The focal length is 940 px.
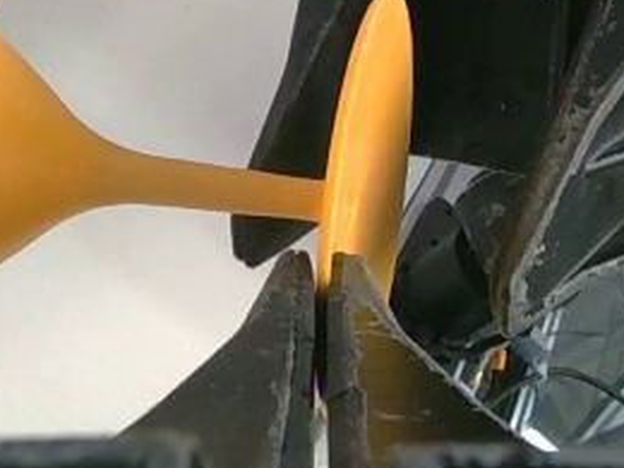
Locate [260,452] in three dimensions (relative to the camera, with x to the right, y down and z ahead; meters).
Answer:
(-0.004, 0.017, 0.076)

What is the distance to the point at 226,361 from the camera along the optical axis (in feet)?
0.332

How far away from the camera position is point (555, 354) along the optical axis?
2.375 ft

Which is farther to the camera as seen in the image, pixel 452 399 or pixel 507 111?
pixel 507 111

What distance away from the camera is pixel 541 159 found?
171mm

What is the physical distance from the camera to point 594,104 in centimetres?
17.2

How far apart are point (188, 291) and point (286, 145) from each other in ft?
1.176

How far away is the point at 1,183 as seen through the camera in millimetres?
164

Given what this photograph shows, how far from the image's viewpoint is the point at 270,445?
0.253 ft

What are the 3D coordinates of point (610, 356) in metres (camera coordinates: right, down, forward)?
(0.244, 0.099, 0.765)

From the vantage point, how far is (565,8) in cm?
21.8

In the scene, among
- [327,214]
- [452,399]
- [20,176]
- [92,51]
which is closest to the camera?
[452,399]

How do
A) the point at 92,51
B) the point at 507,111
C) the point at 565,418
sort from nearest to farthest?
the point at 507,111, the point at 92,51, the point at 565,418

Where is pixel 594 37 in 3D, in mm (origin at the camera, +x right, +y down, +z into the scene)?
(55, -38, 178)

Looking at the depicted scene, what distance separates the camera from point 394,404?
88 mm

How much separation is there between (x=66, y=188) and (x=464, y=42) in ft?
0.370

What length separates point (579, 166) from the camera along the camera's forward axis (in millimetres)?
171

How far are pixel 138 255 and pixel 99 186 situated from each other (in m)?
0.372

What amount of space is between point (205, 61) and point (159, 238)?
161mm

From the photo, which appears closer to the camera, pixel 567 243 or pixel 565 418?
pixel 567 243

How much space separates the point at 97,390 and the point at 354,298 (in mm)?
382

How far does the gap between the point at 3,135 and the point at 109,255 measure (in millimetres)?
366

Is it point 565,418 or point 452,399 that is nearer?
point 452,399
